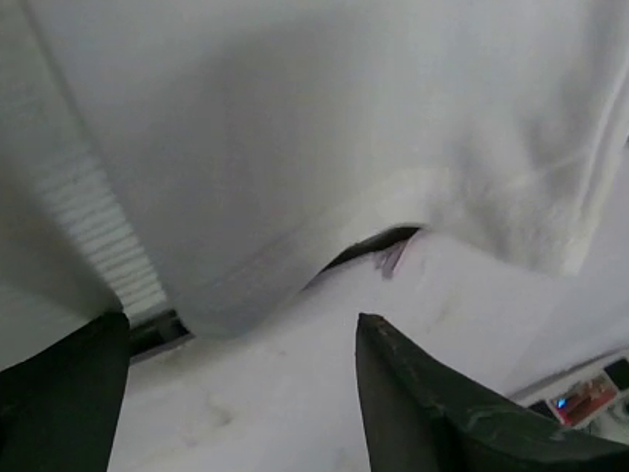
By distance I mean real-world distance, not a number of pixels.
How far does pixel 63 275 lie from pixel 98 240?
12mm

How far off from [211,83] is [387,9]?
1.31 inches

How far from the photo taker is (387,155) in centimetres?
14.3

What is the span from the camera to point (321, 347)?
0.22 metres

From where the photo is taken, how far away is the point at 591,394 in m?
0.70

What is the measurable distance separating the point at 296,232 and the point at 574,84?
3.09 inches

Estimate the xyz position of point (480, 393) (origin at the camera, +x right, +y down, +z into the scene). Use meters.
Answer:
(0.026, 0.025, 0.095)

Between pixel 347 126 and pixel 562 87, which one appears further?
pixel 562 87

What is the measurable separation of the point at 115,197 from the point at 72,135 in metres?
0.02

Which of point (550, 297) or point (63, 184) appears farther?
point (550, 297)

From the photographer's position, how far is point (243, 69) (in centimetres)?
10.1

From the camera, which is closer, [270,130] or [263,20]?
[263,20]

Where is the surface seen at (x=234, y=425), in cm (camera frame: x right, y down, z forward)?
(-3.3, 7.9, 24.4)

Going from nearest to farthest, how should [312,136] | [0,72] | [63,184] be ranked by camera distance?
[0,72]
[63,184]
[312,136]

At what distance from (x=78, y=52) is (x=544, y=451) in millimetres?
78

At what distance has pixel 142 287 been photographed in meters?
0.14

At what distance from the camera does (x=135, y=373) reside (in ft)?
0.54

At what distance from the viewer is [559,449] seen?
0.220 feet

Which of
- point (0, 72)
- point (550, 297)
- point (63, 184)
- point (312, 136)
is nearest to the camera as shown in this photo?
point (0, 72)

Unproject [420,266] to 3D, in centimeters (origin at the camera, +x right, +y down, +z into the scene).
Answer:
(3.4, 1.0, 19.9)

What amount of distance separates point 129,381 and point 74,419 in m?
0.06

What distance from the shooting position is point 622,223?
26.7 cm

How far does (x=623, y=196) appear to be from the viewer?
23.8 cm
